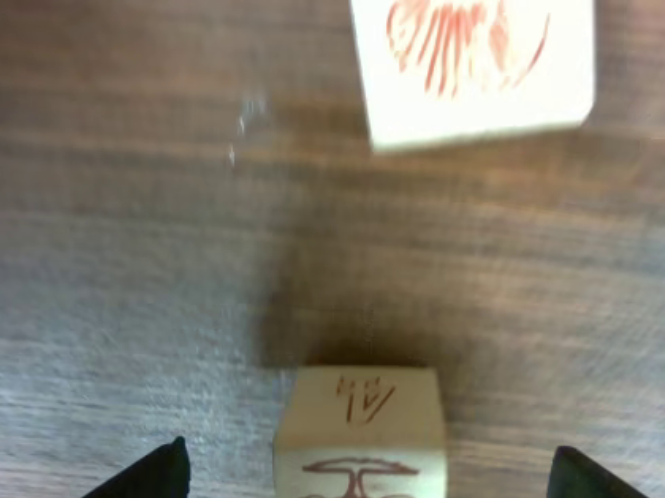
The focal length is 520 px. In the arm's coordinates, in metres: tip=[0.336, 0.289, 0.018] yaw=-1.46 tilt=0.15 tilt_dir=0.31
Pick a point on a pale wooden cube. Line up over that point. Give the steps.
Pale wooden cube: at (361, 452)
Going straight down, the gripper lands at: (367, 471)
Error right in the picture ≈ -0.001 m
Error up in the picture ≈ 0.009 m
Picture right, in the arm's axes = (cos(yaw), sin(yaw)) = (cos(-1.46), sin(-1.46)) = (0.111, -0.994)
Picture up, in the arm's axes = (-sin(yaw), cos(yaw)) = (0.994, 0.111)
Move = error right · picture right + error up · picture up = -0.001 · (0.111, -0.994) + 0.009 · (0.994, 0.111) = (0.009, 0.002) m
Goal = tip + move = (0.336, 0.289) + (0.009, 0.002) = (0.345, 0.291) m
Distance to move = √(0.009² + 0.002²) = 0.009 m
Lined up before the move (within 0.02 m)? 0.009 < 0.02, so yes
